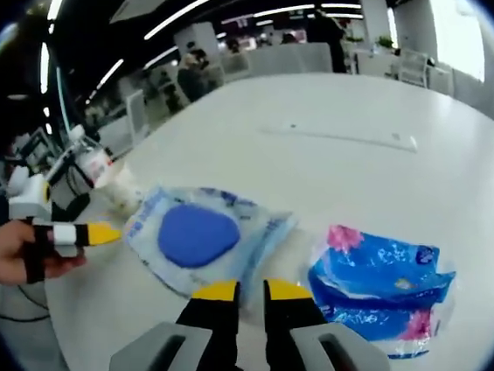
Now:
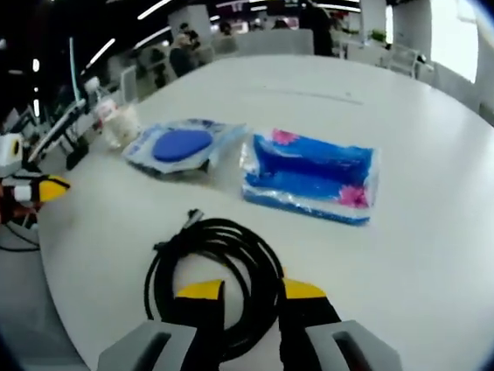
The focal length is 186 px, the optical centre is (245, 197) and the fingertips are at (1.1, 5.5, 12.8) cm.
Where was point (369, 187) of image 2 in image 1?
[438, 311]
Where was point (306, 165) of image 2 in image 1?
[378, 301]
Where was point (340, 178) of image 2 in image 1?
[410, 307]
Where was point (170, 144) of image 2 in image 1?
[181, 234]
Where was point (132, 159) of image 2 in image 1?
[134, 247]
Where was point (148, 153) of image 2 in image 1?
[153, 242]
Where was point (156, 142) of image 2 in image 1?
[163, 222]
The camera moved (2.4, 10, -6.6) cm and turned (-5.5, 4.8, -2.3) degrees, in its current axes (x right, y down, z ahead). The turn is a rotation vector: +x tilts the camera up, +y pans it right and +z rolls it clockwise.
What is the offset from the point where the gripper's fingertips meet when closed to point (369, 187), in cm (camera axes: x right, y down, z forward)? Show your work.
In image 1: (438, 311)
Lens distortion: too large to triangulate
Estimated depth ≈ 15.2 cm
Right of the camera ≈ 12.0 cm
Down from the camera ≈ -0.9 cm
From the fingertips = (right, down, depth) - fingertips = (12.0, -0.9, 15.2) - (1.1, 5.5, 12.8) = (10.9, -6.4, 2.4) cm
Between the fingers? no
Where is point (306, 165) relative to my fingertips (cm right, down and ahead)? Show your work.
In image 1: (378, 301)
Lens distortion: too large to triangulate
Estimated depth ≈ 17.2 cm
Right of the camera ≈ 5.9 cm
Down from the camera ≈ -3.0 cm
From the fingertips = (right, down, depth) - fingertips = (5.9, -3.0, 17.2) - (1.1, 5.5, 12.8) = (4.8, -8.5, 4.4) cm
Between the fingers? no
